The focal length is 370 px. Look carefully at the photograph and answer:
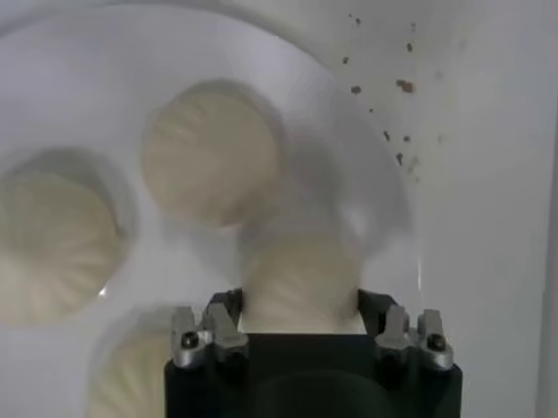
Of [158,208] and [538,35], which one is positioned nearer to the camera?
[158,208]

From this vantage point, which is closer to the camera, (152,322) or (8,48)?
(8,48)

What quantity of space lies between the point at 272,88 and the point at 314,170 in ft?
0.197

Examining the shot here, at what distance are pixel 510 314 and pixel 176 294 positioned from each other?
0.272 m

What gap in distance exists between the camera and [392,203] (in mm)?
256

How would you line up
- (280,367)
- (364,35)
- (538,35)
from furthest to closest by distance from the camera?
(538,35), (364,35), (280,367)

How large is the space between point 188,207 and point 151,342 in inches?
3.65

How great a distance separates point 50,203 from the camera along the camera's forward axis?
0.194 meters

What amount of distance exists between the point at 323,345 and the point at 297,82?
159mm

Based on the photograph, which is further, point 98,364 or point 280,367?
point 98,364

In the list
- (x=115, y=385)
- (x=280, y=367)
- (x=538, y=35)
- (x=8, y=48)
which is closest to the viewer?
(x=280, y=367)

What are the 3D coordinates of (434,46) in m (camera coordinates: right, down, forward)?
(0.120, -0.126, 0.285)

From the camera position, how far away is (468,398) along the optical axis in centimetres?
29.8

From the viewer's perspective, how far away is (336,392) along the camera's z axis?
126 millimetres

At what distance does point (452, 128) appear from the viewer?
290mm

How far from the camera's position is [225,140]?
0.230m

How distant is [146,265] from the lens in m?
0.230

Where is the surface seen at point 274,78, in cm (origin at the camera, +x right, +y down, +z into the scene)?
(-0.3, -8.1, 23.3)

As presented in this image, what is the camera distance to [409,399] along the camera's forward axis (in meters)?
0.130

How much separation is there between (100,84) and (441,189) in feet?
0.811

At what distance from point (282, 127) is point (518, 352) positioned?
27.6 cm

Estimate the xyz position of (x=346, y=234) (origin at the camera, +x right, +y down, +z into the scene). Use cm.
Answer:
(4.7, 1.8, 26.0)

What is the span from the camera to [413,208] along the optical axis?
282 mm
